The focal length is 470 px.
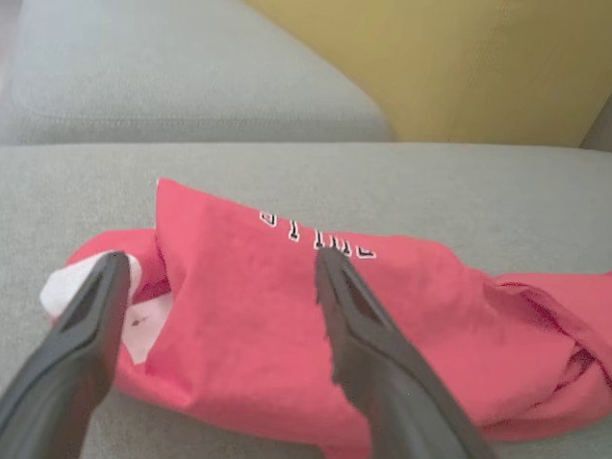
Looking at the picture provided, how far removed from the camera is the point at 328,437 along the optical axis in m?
0.18

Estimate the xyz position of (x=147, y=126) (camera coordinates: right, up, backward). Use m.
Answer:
(-0.196, 0.129, -0.558)

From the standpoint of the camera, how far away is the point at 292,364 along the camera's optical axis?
0.18 m

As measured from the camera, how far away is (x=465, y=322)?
0.24 meters

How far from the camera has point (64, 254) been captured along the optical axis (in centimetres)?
26.5

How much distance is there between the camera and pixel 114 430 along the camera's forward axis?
192mm

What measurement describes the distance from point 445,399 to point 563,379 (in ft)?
0.67

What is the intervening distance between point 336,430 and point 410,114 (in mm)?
668

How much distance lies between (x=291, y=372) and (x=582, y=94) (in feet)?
2.52

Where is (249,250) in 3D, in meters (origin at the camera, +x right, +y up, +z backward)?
(-0.024, -0.009, -0.201)

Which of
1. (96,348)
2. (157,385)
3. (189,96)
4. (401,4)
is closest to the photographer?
(96,348)

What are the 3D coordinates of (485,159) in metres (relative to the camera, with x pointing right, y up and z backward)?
(0.189, 0.076, -0.544)

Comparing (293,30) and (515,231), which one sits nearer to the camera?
(515,231)

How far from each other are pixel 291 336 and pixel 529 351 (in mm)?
125

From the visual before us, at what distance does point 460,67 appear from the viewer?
698mm

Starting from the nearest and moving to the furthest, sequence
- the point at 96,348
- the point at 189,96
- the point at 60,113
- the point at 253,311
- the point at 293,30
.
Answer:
the point at 96,348, the point at 253,311, the point at 60,113, the point at 189,96, the point at 293,30

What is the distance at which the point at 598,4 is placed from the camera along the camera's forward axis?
67.3 centimetres

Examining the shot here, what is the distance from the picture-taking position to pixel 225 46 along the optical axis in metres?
0.75

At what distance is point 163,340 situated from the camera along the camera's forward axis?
15.6cm

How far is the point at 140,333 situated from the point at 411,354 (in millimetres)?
127

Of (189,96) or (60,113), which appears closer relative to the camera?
(60,113)

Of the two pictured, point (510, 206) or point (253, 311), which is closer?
point (253, 311)

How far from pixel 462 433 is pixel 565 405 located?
202 millimetres
